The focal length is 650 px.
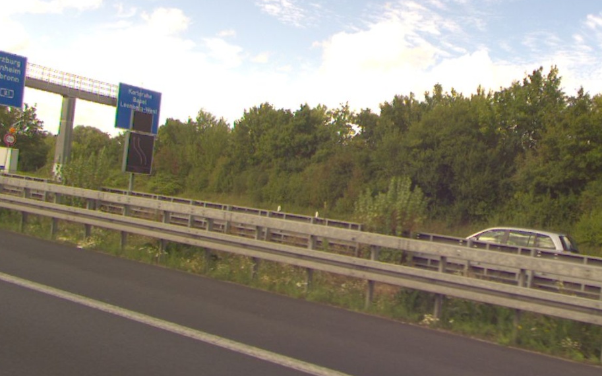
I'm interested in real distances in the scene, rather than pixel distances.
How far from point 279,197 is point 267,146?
7383 mm

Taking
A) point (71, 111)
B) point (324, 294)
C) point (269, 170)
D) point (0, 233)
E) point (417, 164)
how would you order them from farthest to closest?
point (269, 170) > point (71, 111) > point (417, 164) > point (0, 233) > point (324, 294)

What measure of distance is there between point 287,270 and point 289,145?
52525mm

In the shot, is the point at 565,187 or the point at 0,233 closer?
the point at 0,233

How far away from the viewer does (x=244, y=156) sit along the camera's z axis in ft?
243

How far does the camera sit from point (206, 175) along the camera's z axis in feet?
265

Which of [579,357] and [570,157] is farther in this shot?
[570,157]

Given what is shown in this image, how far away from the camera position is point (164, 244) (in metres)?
14.3

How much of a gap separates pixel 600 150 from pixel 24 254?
34.2 metres

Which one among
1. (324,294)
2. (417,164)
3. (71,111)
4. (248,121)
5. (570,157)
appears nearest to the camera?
(324,294)

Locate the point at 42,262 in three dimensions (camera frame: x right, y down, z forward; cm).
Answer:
(-414, 119, 1153)

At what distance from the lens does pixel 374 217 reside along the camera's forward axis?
13.3 metres

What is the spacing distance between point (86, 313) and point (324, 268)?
433cm

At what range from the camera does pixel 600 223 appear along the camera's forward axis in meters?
35.3

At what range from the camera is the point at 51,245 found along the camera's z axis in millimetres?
14535

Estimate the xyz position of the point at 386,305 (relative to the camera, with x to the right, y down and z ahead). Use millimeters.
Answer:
(1379, 1806, 10278)

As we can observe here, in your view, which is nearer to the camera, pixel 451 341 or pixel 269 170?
pixel 451 341

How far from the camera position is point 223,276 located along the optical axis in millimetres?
12745

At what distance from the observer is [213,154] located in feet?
271

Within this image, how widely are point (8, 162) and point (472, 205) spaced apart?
122 ft

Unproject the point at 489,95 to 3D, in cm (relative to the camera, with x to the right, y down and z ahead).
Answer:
(1401, -662, 4717)

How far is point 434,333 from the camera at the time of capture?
862 cm

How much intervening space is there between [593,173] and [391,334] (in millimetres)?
34431
